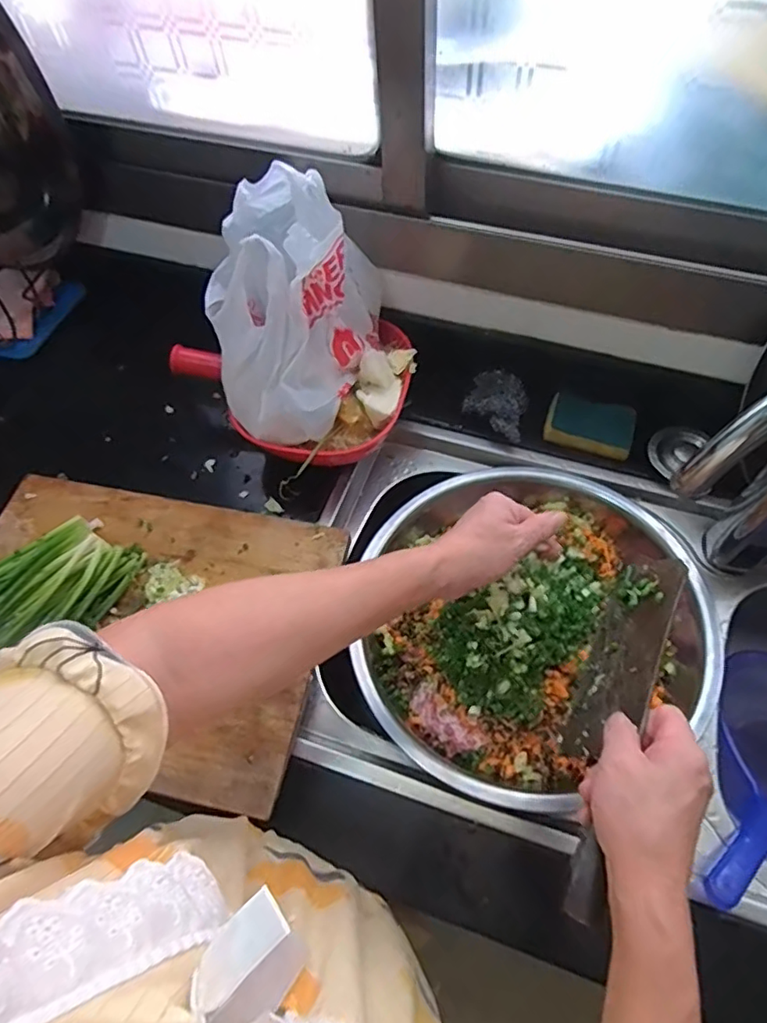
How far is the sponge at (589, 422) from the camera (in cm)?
69.6
